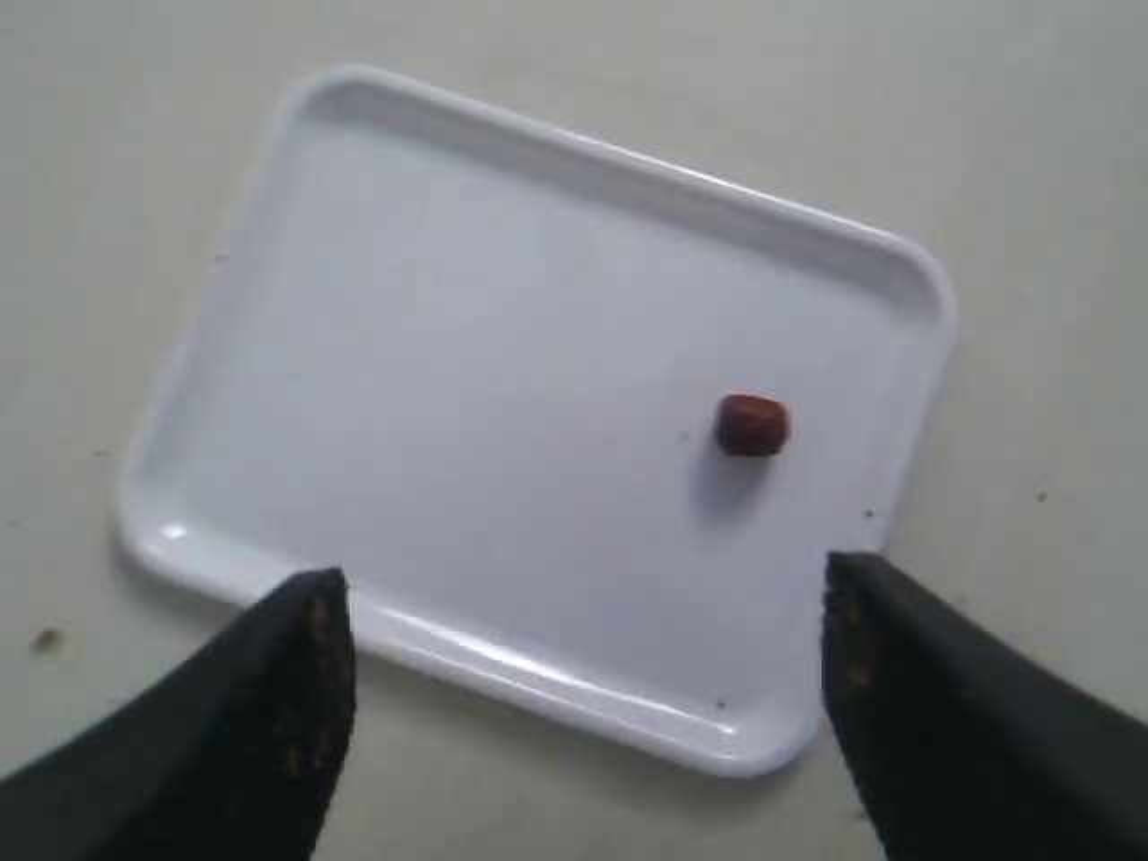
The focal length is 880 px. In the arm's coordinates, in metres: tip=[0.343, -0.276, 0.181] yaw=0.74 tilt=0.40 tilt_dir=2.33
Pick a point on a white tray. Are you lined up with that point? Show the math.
White tray: pixel (479, 321)
Where the gripper would land: (578, 504)
Offset right in the image ~ -0.036 m
Offset up in the image ~ 0.066 m
Image right, in the arm's axes = (cos(yaw), sin(yaw)) = (cos(0.74), sin(0.74)) = (0.738, 0.674)
Image up, in the arm's axes = (-sin(yaw), cos(yaw)) = (-0.674, 0.738)
Move = offset right * image right + offset up * image up = -0.036 * (0.738, 0.674) + 0.066 * (-0.674, 0.738) = (-0.071, 0.024) m
Target = tip + move = (0.343, -0.276) + (-0.071, 0.024) = (0.272, -0.252) m
Distance to move = sqrt((-0.071)**2 + 0.024**2) = 0.075 m
Lined up (within 0.02 m)? 0.075 >= 0.02, so no
